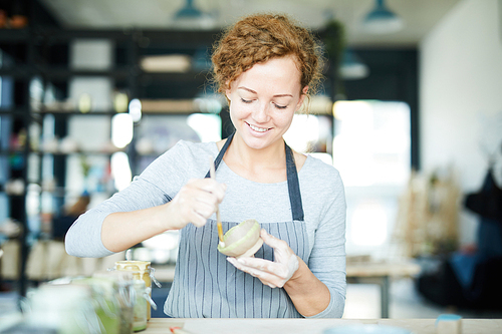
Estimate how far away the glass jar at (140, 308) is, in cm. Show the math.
Opposite edges: (140, 280), (139, 331)
True size ≈ 11.4 cm
Size in pixels = √((140 − 139)² + (331 − 280)²) = 51 px
Focal length ≈ 410 px
Depth = focal length × true size ÷ size in pixels = 410 × 11.4 ÷ 51 = 91.6 cm
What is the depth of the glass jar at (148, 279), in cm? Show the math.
Opposite edges: (115, 262), (150, 317)
True size ≈ 16.0 cm
Size in pixels = √((150 − 115)² + (317 − 262)²) = 65 px
Depth = focal length × true size ÷ size in pixels = 410 × 16.0 ÷ 65 = 100.9 cm
